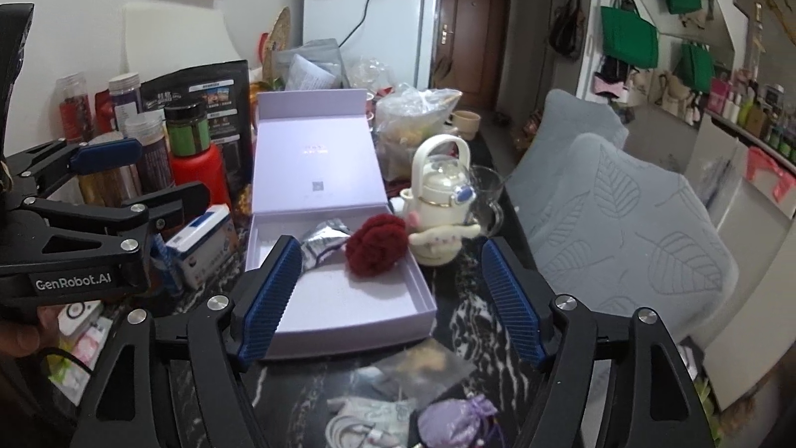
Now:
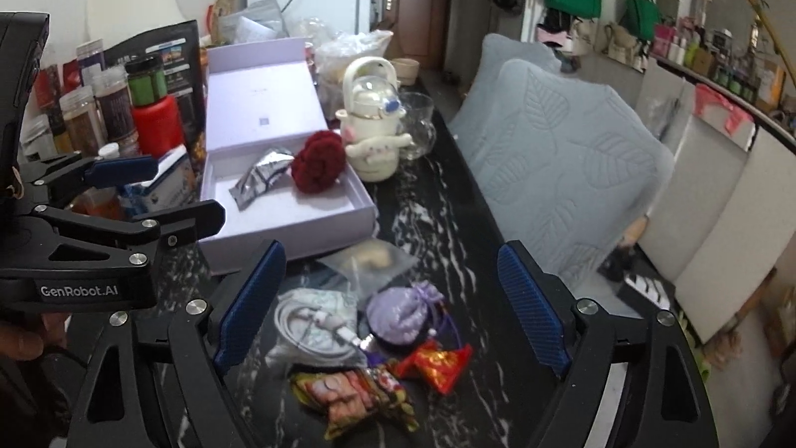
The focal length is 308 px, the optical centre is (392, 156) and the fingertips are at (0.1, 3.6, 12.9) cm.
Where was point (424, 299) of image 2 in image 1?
[478, 414]
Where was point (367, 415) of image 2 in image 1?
out of view
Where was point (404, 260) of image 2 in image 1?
[461, 368]
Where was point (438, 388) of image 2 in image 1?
out of view
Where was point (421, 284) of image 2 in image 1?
[477, 398]
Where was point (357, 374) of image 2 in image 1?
out of view
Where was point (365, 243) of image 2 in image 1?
[421, 345]
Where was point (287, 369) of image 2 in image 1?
out of view
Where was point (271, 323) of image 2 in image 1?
[320, 431]
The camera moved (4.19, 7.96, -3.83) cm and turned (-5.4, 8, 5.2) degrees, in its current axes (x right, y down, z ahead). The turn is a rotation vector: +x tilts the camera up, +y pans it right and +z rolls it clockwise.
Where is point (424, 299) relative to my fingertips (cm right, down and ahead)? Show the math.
Match in image 1: (478, 414)
Lens distortion: too large to triangulate
Estimated depth ≈ 28.5 cm
Right of the camera ≈ 3.3 cm
Down from the camera ≈ 14.4 cm
From the fingertips = (right, down, depth) − fingertips = (3.3, 14.4, 28.5) − (0.1, 3.6, 12.9) = (3.2, 10.8, 15.6) cm
Is that point where the fingertips would close? no
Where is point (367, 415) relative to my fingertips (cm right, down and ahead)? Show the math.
Match in image 1: out of view, so can't triangulate
Estimated depth ≈ 17.3 cm
Right of the camera ≈ -1.9 cm
Down from the camera ≈ 19.9 cm
From the fingertips = (right, down, depth) − fingertips = (-1.9, 19.9, 17.3) − (0.1, 3.6, 12.9) = (-2.0, 16.3, 4.4) cm
Is that point where the fingertips would close? no
